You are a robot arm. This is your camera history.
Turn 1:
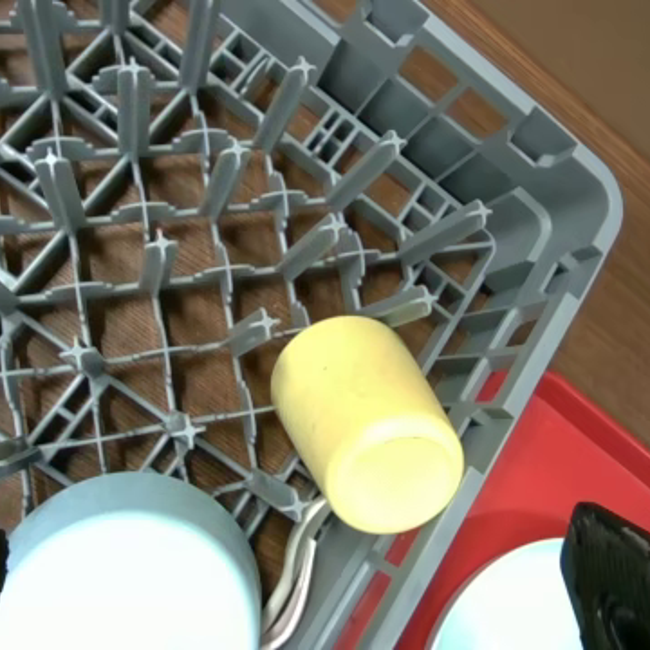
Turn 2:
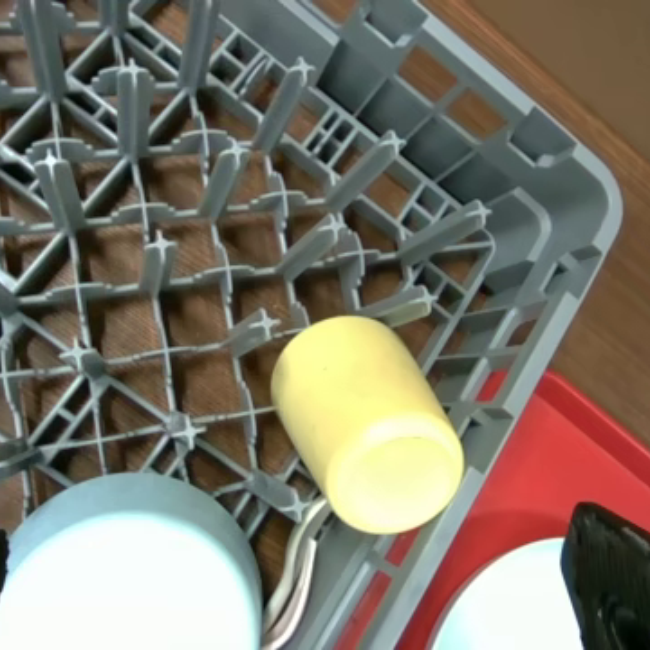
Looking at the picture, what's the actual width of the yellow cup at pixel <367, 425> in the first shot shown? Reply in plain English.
0.062m or so.
